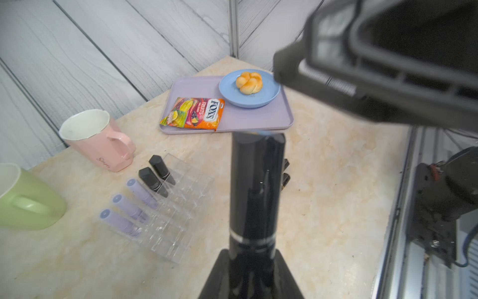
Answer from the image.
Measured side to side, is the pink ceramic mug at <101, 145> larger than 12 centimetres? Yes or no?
no
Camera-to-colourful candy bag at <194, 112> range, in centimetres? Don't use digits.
forty-four centimetres
